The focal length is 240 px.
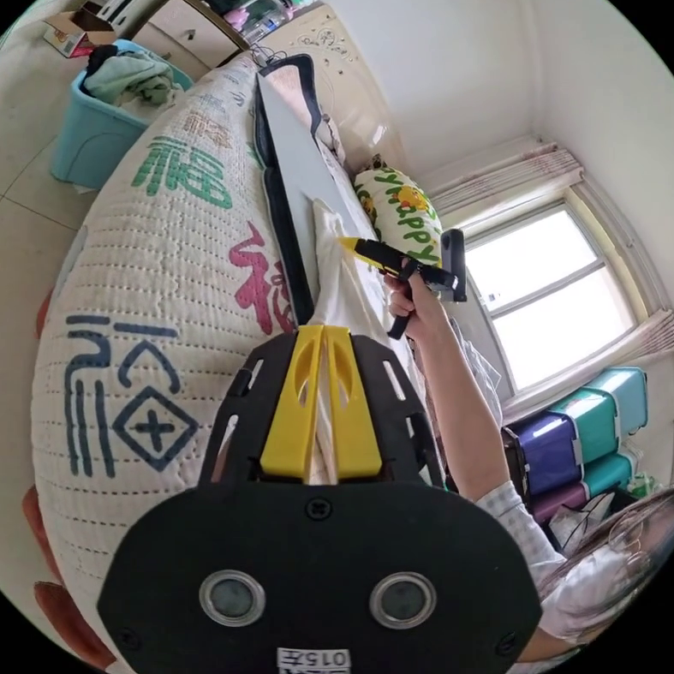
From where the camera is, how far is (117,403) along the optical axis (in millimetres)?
62

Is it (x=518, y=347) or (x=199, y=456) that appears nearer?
(x=199, y=456)

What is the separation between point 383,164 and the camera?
1516mm

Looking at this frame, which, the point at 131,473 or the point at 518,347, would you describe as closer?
the point at 131,473

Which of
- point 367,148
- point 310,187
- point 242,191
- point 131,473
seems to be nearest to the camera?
point 131,473

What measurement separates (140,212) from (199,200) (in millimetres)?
48

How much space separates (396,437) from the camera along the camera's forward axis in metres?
0.071

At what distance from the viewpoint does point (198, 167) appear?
5.63 inches

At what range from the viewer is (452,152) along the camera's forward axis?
5.614ft

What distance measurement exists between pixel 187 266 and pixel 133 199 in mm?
57

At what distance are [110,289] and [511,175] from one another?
2.542m

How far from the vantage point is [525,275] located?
1629mm

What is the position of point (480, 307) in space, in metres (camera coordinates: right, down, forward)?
(1.064, -0.208, 1.600)

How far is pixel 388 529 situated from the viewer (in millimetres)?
44

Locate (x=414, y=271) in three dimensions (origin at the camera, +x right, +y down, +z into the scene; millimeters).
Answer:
(103, -85, 305)

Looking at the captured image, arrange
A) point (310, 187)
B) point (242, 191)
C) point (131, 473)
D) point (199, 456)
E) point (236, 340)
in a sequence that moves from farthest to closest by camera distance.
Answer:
point (310, 187) > point (242, 191) > point (236, 340) > point (199, 456) > point (131, 473)

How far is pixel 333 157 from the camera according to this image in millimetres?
1172

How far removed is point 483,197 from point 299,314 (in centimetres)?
218.2

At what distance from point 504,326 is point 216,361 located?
209.7cm

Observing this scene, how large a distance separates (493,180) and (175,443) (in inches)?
96.96

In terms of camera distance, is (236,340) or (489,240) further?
(489,240)

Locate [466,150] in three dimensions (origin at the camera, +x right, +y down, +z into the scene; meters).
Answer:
(1.268, -1.752, 1.691)

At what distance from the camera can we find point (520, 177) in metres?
1.439
